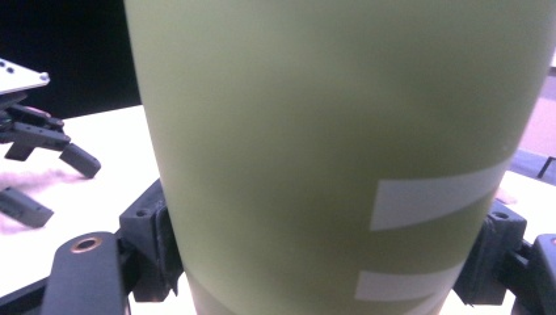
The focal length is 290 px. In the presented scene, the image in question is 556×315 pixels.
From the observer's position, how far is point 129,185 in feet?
1.046

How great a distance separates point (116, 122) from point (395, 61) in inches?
20.09

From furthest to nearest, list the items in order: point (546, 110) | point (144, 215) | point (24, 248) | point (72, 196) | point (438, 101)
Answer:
1. point (546, 110)
2. point (72, 196)
3. point (24, 248)
4. point (144, 215)
5. point (438, 101)

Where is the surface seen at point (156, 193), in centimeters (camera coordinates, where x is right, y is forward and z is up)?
(-3.2, 7.5, -1.0)

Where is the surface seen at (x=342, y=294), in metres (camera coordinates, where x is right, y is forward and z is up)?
(0.012, 0.054, -0.026)

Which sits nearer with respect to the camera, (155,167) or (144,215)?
(144,215)

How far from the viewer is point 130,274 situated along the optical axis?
0.066 m

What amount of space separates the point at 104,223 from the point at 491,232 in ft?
0.963

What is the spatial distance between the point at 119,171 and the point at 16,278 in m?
0.151

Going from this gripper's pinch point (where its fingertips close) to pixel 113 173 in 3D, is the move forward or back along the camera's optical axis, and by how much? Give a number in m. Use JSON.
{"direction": "forward", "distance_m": 0.225}

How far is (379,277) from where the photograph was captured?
0.170ft

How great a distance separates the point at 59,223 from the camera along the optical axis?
0.261 m

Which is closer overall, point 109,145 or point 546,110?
point 109,145

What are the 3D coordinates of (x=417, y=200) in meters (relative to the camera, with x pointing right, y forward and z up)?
(0.022, 0.044, -0.007)

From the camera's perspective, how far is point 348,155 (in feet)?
0.130

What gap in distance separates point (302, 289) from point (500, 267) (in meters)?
0.051

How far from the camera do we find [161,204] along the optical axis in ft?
0.233

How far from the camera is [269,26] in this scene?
3.4 cm

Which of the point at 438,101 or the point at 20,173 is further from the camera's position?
the point at 20,173

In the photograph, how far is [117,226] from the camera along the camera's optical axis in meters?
0.263

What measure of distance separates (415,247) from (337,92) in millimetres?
31

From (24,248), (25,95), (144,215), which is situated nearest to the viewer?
(144,215)

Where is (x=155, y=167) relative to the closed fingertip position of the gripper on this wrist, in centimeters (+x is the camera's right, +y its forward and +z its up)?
(-16.1, 24.3, -0.6)

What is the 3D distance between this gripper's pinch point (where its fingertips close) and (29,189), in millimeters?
333

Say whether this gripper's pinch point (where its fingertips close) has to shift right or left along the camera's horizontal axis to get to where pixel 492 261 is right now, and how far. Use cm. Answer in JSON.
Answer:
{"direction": "right", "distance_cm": 4.3}

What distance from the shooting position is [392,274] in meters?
0.052
